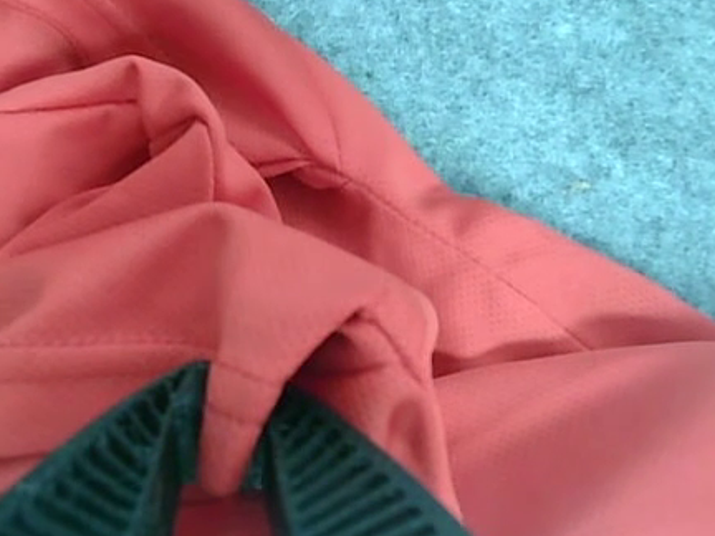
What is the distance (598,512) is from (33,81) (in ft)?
0.459

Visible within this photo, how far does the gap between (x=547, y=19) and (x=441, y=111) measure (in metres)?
0.037

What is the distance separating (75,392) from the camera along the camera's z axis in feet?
0.449

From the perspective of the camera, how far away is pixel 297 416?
4.67 inches

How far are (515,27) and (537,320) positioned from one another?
0.080m

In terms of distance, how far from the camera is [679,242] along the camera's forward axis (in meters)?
0.181

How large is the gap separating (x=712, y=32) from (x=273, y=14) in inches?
4.36

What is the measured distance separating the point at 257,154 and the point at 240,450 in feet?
0.219

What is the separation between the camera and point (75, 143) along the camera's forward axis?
15.7 centimetres

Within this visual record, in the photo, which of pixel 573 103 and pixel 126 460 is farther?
pixel 573 103

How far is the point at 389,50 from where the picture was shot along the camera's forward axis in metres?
0.191

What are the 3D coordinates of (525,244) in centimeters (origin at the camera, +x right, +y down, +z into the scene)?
(3.5, -0.5, 15.9)

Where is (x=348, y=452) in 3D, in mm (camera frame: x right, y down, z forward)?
(-1, 27, 109)

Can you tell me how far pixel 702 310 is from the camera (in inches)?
7.04

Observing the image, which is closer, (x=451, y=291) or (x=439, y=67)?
(x=451, y=291)

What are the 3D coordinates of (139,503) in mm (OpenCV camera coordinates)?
(-27, 30, 94)

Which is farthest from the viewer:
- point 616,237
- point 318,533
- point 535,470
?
point 616,237

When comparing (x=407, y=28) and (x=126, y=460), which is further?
(x=407, y=28)

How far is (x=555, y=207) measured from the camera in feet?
0.599

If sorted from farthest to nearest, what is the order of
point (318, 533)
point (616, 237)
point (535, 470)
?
point (616, 237) → point (535, 470) → point (318, 533)

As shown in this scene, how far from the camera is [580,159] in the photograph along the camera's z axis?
0.607 ft

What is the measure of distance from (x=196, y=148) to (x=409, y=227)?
0.154 ft

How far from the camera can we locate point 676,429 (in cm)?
14.7
